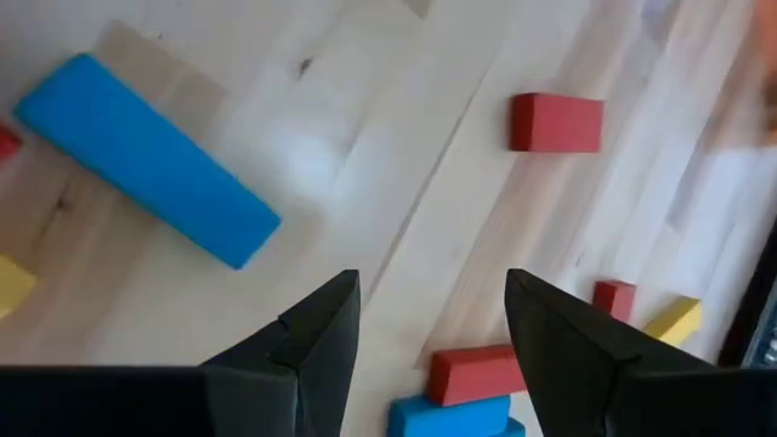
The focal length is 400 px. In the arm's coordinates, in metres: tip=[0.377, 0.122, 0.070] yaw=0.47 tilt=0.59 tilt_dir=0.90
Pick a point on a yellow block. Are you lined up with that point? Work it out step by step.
Yellow block: pixel (675, 323)
Spot straight below the gripper: (331, 246)
Offset right in the picture ≈ 0.302 m
Offset up in the picture ≈ -0.094 m
Picture right, in the arm's axes = (cos(yaw), sin(yaw)) = (cos(0.47), sin(0.47)) = (0.892, 0.453)
Picture up, in the arm's axes = (-sin(yaw), cos(yaw)) = (-0.453, 0.892)
Move = offset right × picture right + offset up × picture up = 0.302 × (0.892, 0.453) + (-0.094) × (-0.453, 0.892) = (0.312, 0.053) m
Goal = tip + move = (0.377, 0.122) + (0.312, 0.053) = (0.689, 0.175) m
Distance to move = √(0.312² + 0.053²) = 0.316 m
Lined up (within 0.02 m)? 0.316 ≥ 0.02, so no
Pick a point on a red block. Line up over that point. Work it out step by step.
Red block: pixel (554, 120)
Spot straight below the gripper: (331, 246)
Offset right in the picture ≈ 0.120 m
Offset up in the picture ≈ 0.059 m
Picture right, in the arm's axes = (cos(yaw), sin(yaw)) = (cos(0.47), sin(0.47)) = (0.892, 0.453)
Picture up, in the arm's axes = (-sin(yaw), cos(yaw)) = (-0.453, 0.892)
Move = offset right × picture right + offset up × picture up = 0.120 × (0.892, 0.453) + 0.059 × (-0.453, 0.892) = (0.080, 0.107) m
Goal = tip + move = (0.377, 0.122) + (0.080, 0.107) = (0.457, 0.229) m
Distance to move = √(0.080² + 0.107²) = 0.134 m
Already lined up (within 0.02 m)? 0.134 ≥ 0.02, so no
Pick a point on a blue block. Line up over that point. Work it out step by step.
Blue block: pixel (81, 109)
Spot straight below the gripper: (331, 246)
Offset right in the picture ≈ -0.081 m
Offset up in the picture ≈ 0.049 m
Picture right, in the arm's axes = (cos(yaw), sin(yaw)) = (cos(0.47), sin(0.47)) = (0.892, 0.453)
Picture up, in the arm's axes = (-sin(yaw), cos(yaw)) = (-0.453, 0.892)
Move = offset right × picture right + offset up × picture up = -0.081 × (0.892, 0.453) + 0.049 × (-0.453, 0.892) = (-0.094, 0.007) m
Goal = tip + move = (0.377, 0.122) + (-0.094, 0.007) = (0.283, 0.129) m
Distance to move = √((-0.094)² + 0.007²) = 0.094 m
Already lined up (within 0.02 m)? 0.094 ≥ 0.02, so no
